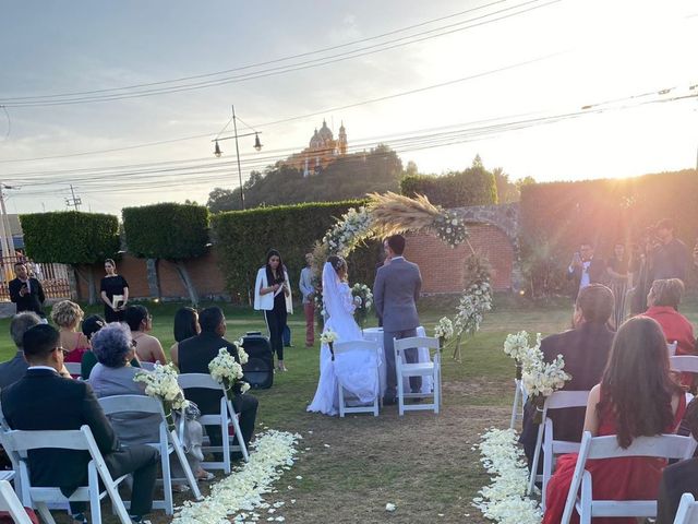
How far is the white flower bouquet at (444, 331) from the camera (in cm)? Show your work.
Edge pixels: (443, 316), (443, 347)
Actual size: about 40.2 cm
Size in pixels = 347 - 316 = 31 px
Focal length: about 520 px
Depth = focal length * actual size / size in pixels = 520 * 40.2 / 31 = 674.3 cm
